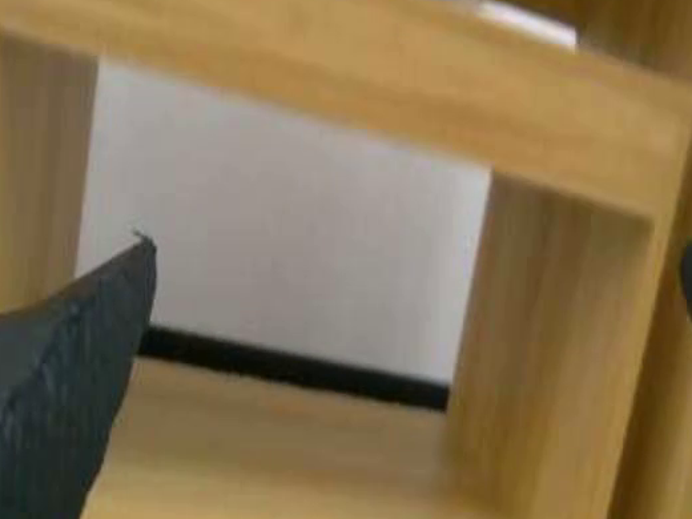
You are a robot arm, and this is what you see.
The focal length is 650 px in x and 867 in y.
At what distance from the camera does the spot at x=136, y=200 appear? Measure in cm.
111.6 centimeters.
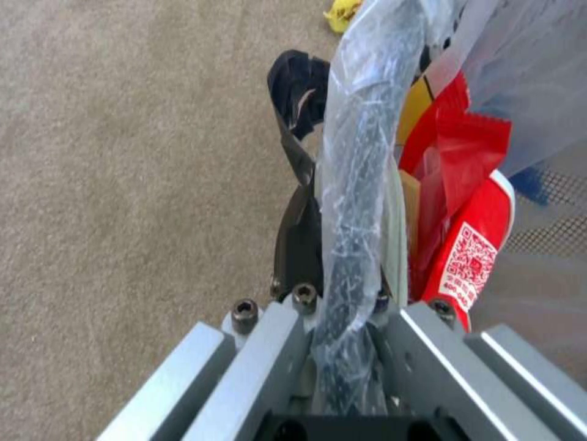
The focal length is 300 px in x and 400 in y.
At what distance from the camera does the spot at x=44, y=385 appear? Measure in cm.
30.5 centimeters.
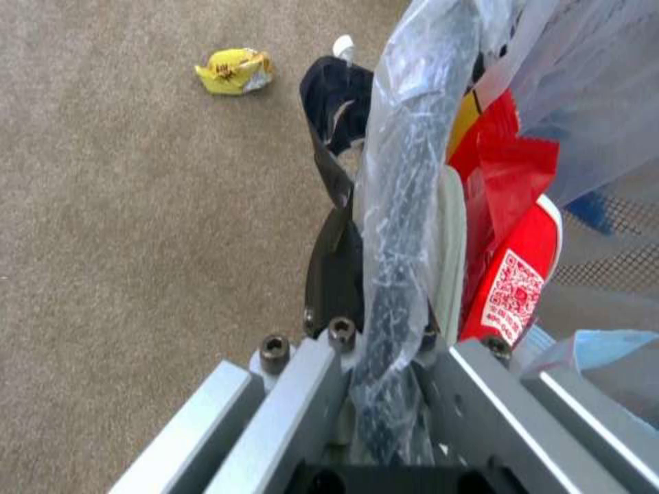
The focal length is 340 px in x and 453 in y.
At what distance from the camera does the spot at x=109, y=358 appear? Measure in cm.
32.3 centimeters.
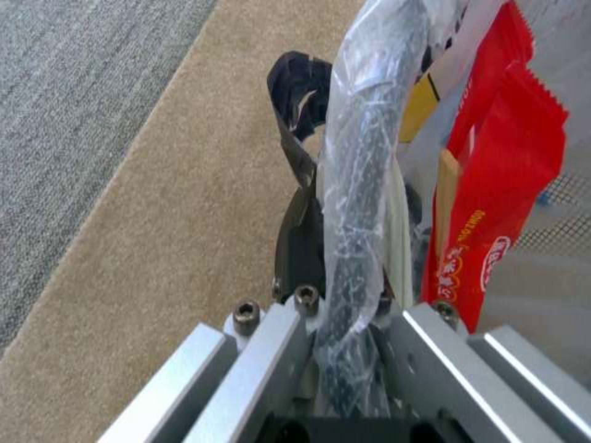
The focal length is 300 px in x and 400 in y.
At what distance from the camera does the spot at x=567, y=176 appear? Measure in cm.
19.2 centimeters.
